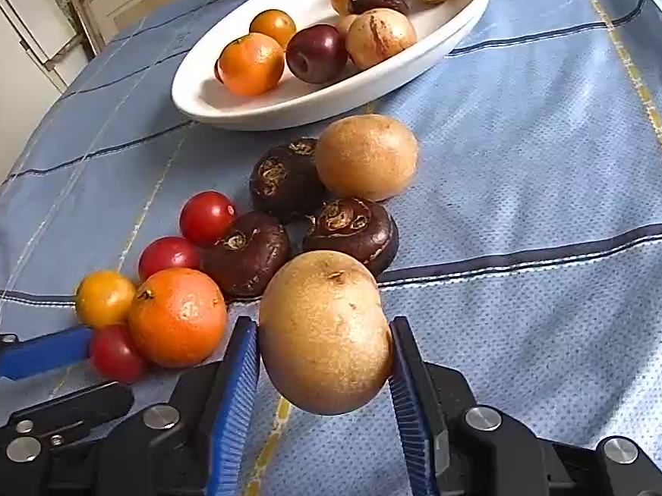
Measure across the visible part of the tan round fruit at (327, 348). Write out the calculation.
Physical size ≈ 4.3 cm
Edge pixels: (305, 252), (342, 414)
Size in pixels = sqrt((342 - 305)^2 + (414 - 252)^2) = 166 px
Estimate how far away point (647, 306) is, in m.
0.130
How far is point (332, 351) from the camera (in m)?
0.107
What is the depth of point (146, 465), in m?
0.063
